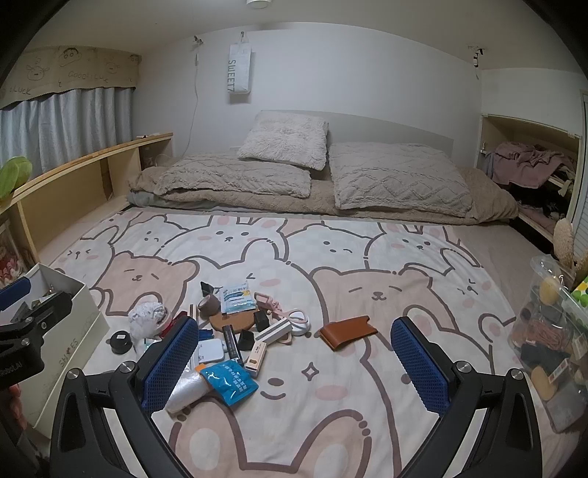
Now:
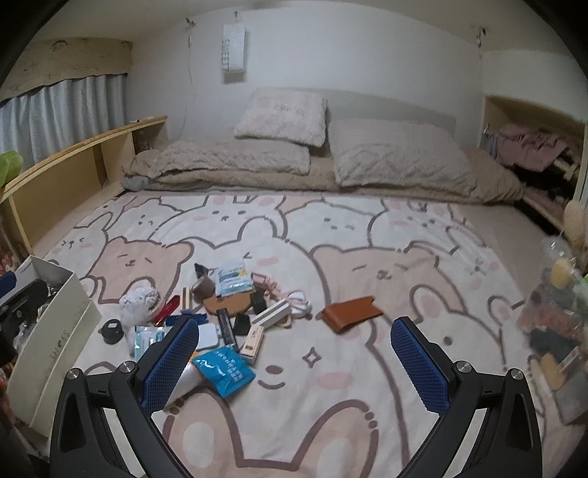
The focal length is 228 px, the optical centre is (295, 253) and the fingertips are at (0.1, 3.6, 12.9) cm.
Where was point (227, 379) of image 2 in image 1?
[233, 389]
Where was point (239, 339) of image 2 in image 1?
[243, 354]
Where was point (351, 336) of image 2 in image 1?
[346, 353]
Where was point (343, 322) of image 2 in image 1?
[339, 339]
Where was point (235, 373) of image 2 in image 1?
[240, 384]
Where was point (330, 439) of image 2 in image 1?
[327, 445]
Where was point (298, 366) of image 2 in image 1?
[298, 379]
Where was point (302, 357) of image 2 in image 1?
[301, 371]
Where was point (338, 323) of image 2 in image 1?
[335, 341]
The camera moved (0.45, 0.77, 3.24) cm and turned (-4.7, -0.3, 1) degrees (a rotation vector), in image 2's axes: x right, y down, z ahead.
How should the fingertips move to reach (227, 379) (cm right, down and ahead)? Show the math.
Same point in image 1: (233, 389)
Lens distortion: too large to triangulate
Depth ≈ 24.5 cm
Right of the camera ≈ -8.6 cm
Down from the camera ≈ 15.8 cm
Offset = (right, down, depth) - fingertips = (-8.6, 15.8, 24.5) - (0.1, 3.6, 12.9) = (-8.7, 12.2, 11.6) cm
Between the fingers? no
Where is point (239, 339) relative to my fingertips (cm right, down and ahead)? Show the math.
Same point in image 1: (243, 354)
Lens distortion: small
Corrected for the turn = (243, 354) rotated by (4.7, 0.3, -1) degrees = (247, 333)
Parallax in x = 247 - 239 = 8 px, too small to triangulate
Depth ≈ 32.6 cm
Right of the camera ≈ -8.8 cm
Down from the camera ≈ 13.4 cm
Offset = (right, down, depth) - fingertips = (-8.8, 13.4, 32.6) - (0.1, 3.6, 12.9) = (-8.9, 9.8, 19.7) cm
Between the fingers? no
